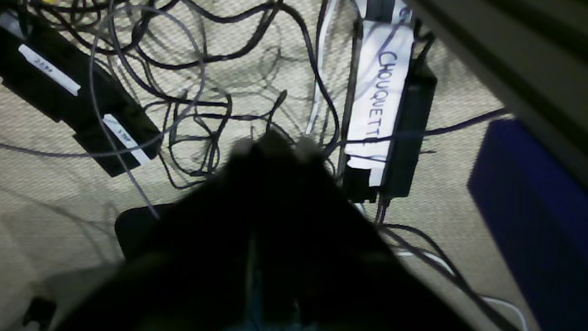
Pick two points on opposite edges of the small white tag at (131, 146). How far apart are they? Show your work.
Real span ≈ 9.4 cm
Edge pixels: (105, 114), (146, 164)
Apparent span = sqrt((146 - 105)^2 + (164 - 114)^2) = 65 px
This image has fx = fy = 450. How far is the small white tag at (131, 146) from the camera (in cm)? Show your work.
Depth = focal length * real span / apparent span = 450 * 9.4 / 65 = 65.1 cm
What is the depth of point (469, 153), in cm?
73.6
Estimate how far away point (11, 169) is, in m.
0.76
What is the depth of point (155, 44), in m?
0.62
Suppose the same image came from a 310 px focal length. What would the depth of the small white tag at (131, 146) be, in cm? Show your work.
Depth = focal length * real span / apparent span = 310 * 9.4 / 65 = 44.8 cm
